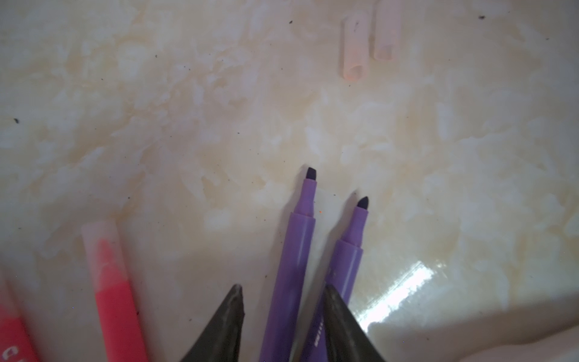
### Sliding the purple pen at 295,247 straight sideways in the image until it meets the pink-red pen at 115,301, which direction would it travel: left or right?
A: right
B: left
B

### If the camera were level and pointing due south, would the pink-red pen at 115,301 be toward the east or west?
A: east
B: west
A

